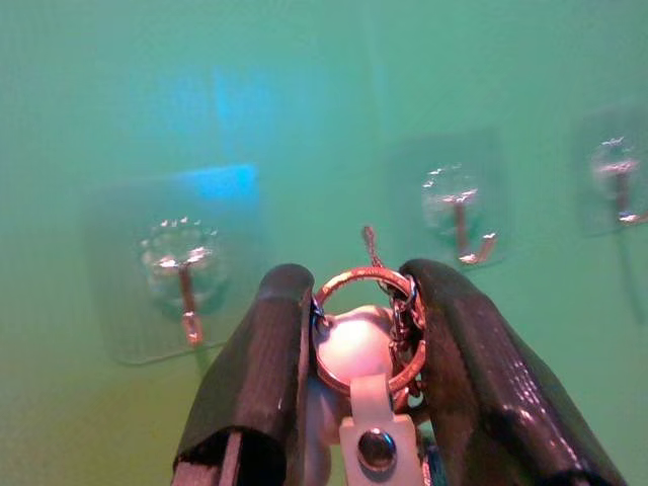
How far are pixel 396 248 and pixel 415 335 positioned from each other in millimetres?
78

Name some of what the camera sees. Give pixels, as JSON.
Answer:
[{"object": "key ring", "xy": [365, 339]}]

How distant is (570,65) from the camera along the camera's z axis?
0.583ft

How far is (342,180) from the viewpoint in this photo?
15.6cm

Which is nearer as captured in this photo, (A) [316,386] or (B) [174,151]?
(A) [316,386]

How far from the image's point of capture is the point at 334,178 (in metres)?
0.15

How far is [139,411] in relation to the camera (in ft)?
0.47

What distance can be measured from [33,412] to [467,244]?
16.8 cm

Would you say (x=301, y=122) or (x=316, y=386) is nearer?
(x=316, y=386)

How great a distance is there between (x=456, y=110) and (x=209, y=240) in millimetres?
109

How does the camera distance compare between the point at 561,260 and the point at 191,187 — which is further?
the point at 561,260

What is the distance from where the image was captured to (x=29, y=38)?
125 mm

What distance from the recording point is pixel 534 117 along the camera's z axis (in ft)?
0.57

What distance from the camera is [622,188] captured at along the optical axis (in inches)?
7.44

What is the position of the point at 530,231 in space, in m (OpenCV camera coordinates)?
(0.088, -0.005, 0.179)

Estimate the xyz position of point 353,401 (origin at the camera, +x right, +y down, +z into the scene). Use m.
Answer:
(0.005, 0.031, 0.080)

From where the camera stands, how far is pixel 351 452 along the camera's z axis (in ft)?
0.26
